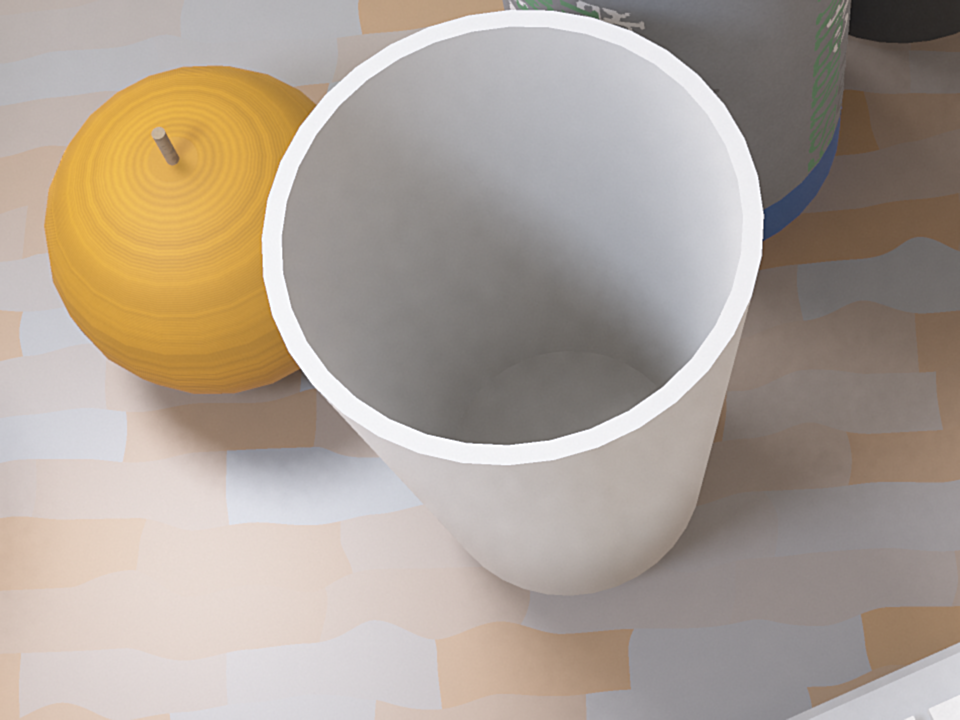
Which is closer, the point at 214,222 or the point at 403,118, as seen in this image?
the point at 403,118

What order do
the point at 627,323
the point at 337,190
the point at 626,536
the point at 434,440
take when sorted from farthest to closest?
the point at 627,323, the point at 626,536, the point at 337,190, the point at 434,440

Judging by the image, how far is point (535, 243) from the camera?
0.38 meters

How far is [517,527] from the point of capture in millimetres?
336

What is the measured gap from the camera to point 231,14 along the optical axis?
459mm

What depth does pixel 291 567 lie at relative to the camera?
407 mm

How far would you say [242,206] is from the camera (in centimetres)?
37.4

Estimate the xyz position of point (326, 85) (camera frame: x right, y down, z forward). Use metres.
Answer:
(-0.034, -0.061, 0.449)

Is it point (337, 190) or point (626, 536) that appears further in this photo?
point (626, 536)

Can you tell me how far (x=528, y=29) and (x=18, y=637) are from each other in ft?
0.57

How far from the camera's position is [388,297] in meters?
0.36

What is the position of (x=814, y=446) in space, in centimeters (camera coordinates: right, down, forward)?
(6.7, 1.7, 40.3)

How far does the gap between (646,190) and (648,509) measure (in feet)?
0.18

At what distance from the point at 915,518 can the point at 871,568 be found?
0.044ft

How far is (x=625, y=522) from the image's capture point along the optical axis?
347 mm

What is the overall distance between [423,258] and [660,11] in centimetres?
6.4

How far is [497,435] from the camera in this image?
408 mm

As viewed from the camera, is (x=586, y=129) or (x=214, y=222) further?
(x=214, y=222)

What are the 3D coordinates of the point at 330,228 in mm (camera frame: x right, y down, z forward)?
(-24, -21, 331)

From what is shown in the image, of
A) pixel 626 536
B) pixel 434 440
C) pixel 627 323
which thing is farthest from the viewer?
pixel 627 323

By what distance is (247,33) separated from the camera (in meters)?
0.46

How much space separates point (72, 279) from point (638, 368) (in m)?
0.11

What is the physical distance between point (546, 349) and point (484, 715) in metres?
0.07
